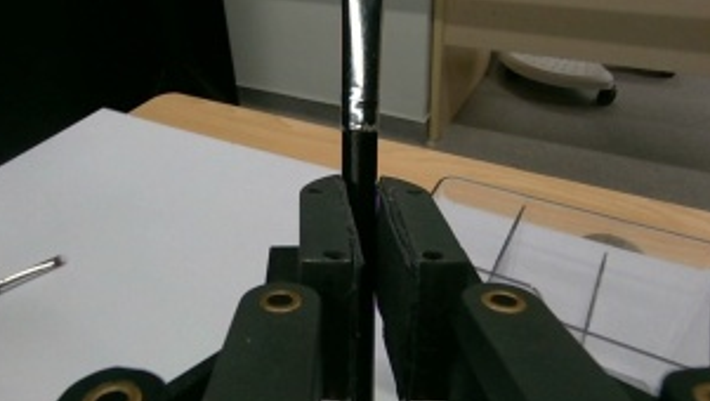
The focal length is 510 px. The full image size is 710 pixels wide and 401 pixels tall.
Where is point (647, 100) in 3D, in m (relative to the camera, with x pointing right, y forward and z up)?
(0.996, 1.821, 0.345)

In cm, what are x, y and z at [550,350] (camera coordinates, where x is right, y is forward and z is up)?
(2.3, 6.3, -1.8)

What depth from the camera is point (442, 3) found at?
1.401 m

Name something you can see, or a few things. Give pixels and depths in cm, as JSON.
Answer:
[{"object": "brush", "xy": [359, 48], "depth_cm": 8.8}]

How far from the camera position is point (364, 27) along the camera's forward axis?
0.287 feet

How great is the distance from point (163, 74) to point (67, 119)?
13.35 inches

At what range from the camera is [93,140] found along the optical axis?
1.742ft

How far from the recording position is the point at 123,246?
1.297ft

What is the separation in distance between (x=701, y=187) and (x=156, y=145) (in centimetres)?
145.4

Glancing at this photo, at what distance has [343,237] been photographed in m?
0.081

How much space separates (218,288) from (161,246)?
7.3 centimetres

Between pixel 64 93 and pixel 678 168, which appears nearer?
pixel 64 93

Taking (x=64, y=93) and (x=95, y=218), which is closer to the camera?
(x=95, y=218)

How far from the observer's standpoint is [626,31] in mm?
1264

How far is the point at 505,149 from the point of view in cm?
161.9

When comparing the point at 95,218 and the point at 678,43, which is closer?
the point at 95,218

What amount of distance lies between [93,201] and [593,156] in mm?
1467

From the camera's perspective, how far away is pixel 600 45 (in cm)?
130.8
